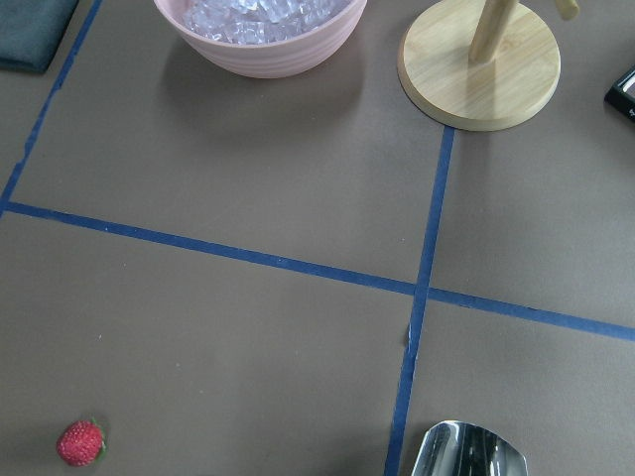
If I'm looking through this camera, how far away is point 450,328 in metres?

0.374

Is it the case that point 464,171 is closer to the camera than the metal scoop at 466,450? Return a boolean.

False

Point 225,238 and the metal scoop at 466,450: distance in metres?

0.258

